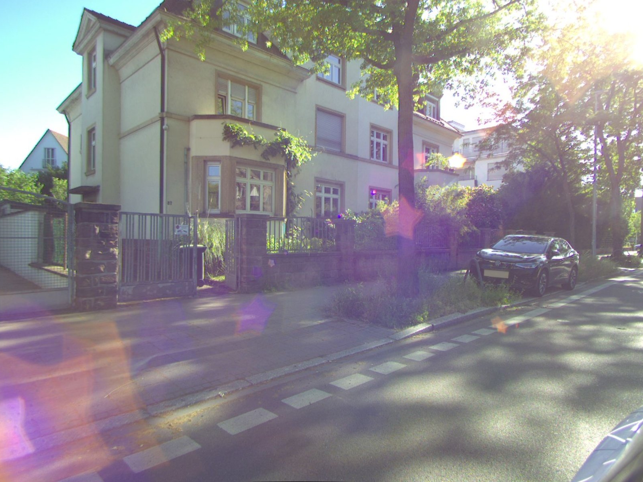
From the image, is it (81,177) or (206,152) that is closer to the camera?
(206,152)

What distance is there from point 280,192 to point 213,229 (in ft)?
11.3

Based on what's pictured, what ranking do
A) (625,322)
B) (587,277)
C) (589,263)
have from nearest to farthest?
(625,322) → (587,277) → (589,263)

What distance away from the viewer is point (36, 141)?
166 feet

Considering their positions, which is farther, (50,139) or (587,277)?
(50,139)

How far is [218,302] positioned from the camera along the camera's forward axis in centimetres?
777

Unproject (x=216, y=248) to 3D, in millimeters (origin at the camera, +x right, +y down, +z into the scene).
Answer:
(-3199, 216, 11918)

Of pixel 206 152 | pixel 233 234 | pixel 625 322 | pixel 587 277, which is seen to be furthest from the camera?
pixel 587 277

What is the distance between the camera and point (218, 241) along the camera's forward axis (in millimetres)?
12254

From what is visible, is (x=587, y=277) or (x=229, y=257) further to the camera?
(x=587, y=277)

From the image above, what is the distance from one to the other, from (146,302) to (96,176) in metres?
10.7

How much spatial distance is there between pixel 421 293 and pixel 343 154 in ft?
40.7

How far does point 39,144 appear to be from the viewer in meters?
51.0

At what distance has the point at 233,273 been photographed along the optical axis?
31.3ft

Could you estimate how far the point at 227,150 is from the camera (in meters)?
13.1

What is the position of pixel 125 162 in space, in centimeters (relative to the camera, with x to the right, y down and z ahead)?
(-778, -301, 1535)

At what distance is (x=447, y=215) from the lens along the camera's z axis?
17.3m

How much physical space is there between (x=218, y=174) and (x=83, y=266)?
23.5 feet

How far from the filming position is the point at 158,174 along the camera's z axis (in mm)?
13201

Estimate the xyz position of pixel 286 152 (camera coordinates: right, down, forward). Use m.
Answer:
(-1.30, -3.13, 14.50)

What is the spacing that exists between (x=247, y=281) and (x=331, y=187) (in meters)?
10.5

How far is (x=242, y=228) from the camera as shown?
9249 millimetres

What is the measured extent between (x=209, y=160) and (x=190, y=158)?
0.71 metres
